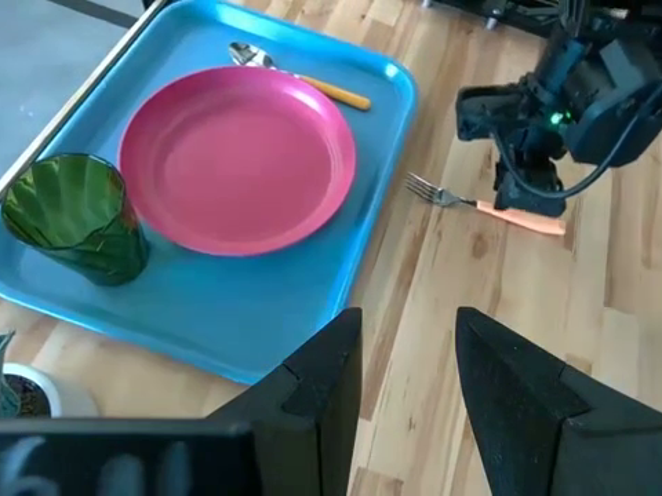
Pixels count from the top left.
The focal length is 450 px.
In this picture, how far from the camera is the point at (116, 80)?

That's 55.2 centimetres.

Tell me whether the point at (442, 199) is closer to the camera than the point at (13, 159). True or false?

true

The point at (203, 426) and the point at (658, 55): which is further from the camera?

The point at (658, 55) lies farther out.

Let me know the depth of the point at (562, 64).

Somewhere near 34.0 centimetres.

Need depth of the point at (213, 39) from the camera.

I'd say 61.8 centimetres.

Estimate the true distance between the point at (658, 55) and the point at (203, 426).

Straight line: 40.0 centimetres.

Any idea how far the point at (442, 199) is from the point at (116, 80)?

Estimated: 41.2 centimetres.

